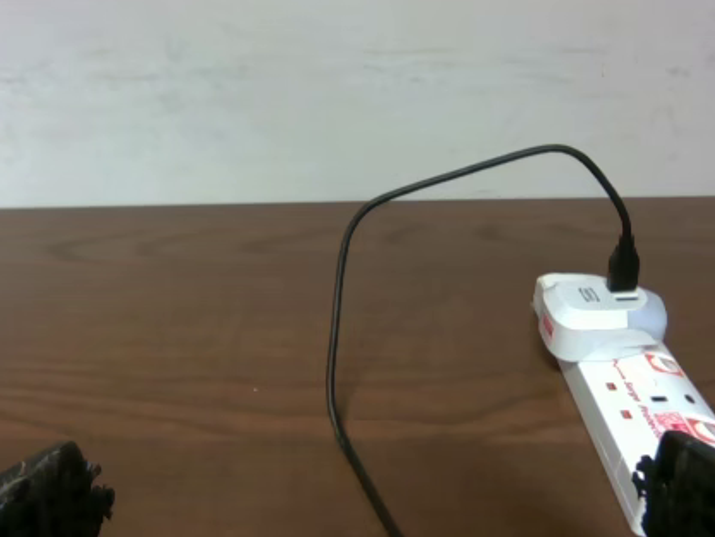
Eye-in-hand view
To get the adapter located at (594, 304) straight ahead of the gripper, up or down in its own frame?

down

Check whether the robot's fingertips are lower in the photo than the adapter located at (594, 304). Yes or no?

yes

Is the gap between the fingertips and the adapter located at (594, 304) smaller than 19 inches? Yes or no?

yes

